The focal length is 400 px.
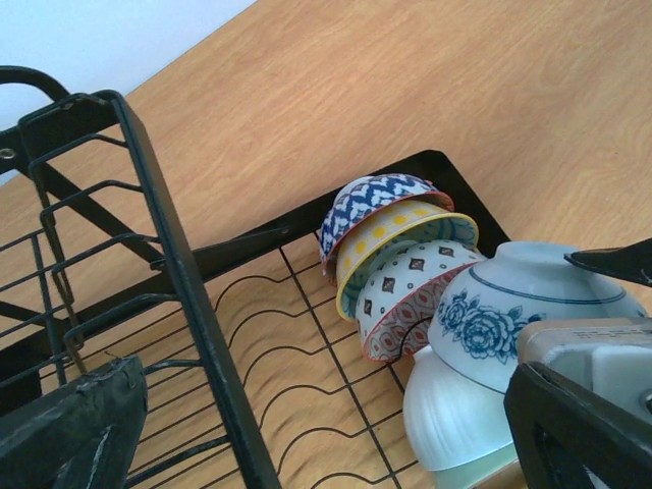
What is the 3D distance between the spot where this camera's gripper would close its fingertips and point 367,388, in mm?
264

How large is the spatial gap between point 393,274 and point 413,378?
0.235 feet

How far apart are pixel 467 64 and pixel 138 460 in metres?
0.529

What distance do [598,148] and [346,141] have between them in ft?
0.867

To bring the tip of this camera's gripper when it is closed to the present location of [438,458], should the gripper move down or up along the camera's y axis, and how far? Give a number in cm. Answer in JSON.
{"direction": "down", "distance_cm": 9.4}

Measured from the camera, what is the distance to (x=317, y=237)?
0.381 metres

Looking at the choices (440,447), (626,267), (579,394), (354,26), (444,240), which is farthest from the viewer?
(354,26)

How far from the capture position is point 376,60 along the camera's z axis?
484 mm

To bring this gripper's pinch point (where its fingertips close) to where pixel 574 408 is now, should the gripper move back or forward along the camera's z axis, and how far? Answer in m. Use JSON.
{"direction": "back", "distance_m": 0.027}

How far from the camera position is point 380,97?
0.462m

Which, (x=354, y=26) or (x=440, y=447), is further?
(x=354, y=26)

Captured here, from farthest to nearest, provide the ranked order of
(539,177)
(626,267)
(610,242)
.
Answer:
1. (539,177)
2. (610,242)
3. (626,267)

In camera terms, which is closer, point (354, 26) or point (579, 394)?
point (579, 394)

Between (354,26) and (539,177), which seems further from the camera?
(354,26)

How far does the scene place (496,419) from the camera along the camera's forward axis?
0.704 ft

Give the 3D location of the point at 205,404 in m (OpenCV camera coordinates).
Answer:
(-0.100, 0.140, 0.339)

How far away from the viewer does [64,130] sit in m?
0.160

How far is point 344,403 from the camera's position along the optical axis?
1.104 ft

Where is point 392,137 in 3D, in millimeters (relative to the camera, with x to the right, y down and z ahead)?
(77, -115, 439)

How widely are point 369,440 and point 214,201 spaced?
0.906ft

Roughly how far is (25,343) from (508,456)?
0.361 meters

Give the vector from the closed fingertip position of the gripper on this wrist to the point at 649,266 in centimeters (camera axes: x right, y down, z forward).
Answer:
(11.7, -2.5, 4.7)

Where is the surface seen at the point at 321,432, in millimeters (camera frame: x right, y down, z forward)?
(-1, 159, 330)

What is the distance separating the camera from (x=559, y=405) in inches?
2.86

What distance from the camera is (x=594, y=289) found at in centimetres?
18.8

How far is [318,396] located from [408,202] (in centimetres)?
18.2

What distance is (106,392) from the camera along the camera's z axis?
3.11 inches
